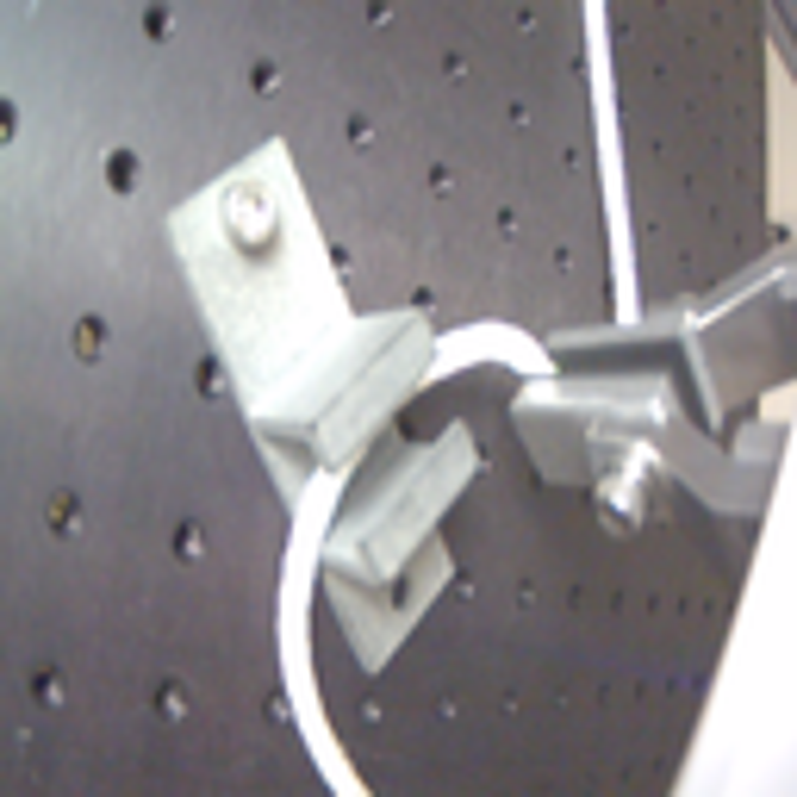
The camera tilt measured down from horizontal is 53°.
